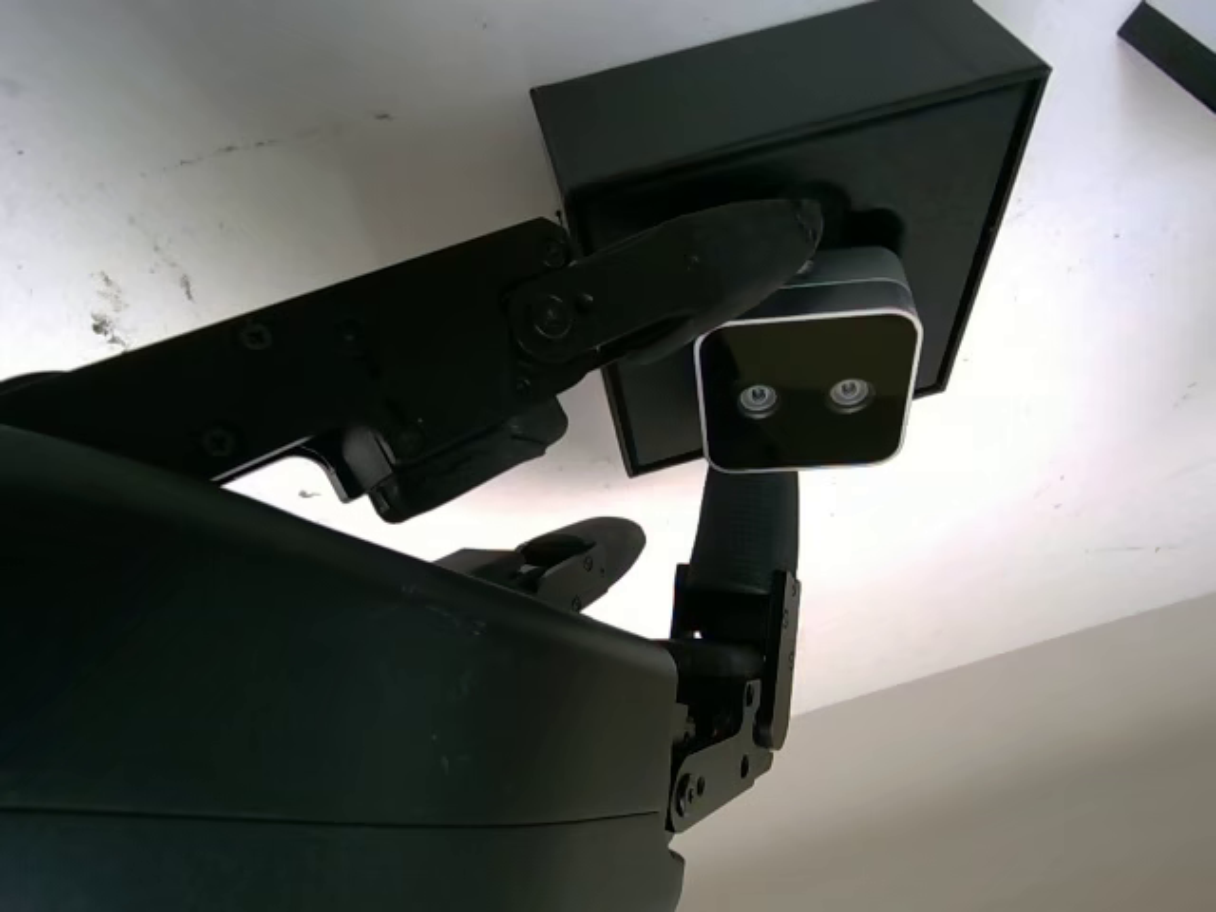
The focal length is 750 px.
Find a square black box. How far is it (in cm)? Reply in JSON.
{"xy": [798, 151], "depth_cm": 12.2}
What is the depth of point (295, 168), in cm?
14.3
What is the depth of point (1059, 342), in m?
0.253
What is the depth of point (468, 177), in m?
0.153
